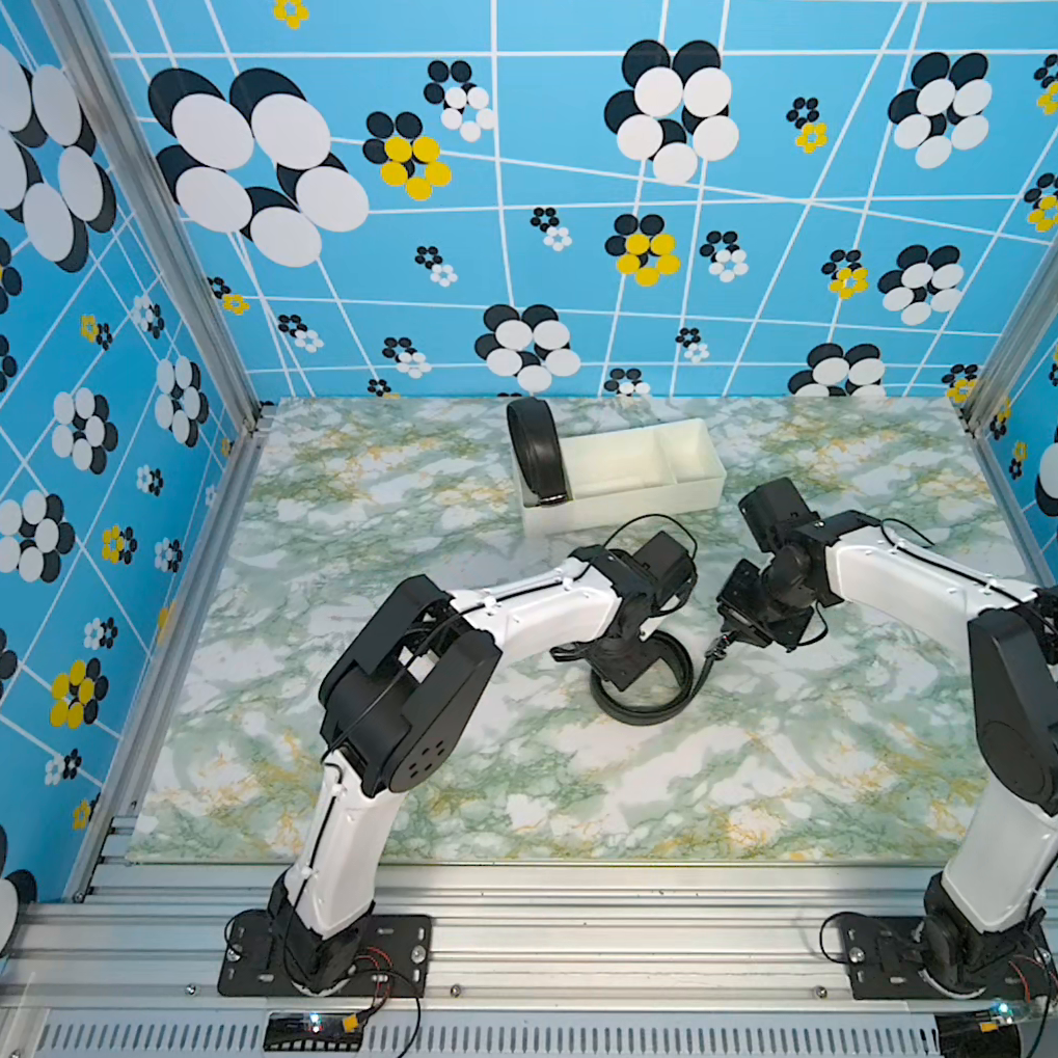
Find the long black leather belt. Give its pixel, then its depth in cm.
(541, 469), 97.5 cm
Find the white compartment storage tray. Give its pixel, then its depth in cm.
(650, 472), 113.5 cm
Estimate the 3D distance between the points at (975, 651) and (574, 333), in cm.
78.1
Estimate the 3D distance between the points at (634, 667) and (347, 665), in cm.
39.4
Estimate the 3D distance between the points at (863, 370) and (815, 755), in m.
0.618
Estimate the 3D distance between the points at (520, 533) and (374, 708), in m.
0.564
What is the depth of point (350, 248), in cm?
104.6
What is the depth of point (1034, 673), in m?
0.494
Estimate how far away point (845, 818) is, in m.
0.838
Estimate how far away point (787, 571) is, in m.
0.734
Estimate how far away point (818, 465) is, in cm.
116.5
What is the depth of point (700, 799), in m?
0.852
